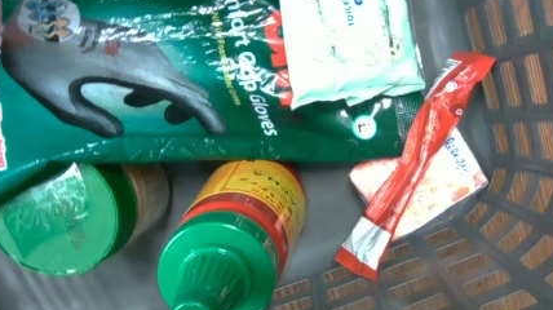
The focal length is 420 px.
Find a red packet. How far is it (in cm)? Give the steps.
Pixel: (467, 69)
Opposite edges: (353, 272), (472, 53)
Apparent size = sqrt((472 - 353)^2 + (272 - 53)^2) = 249 px
True size: about 14.9 cm
Distance = focal length * true size / apparent size = 420 * 14.9 / 249 = 25.1 cm
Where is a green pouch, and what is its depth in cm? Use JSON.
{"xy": [93, 74], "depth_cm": 21.5}
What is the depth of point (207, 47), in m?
0.246
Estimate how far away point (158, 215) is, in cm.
26.3
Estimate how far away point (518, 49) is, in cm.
21.8
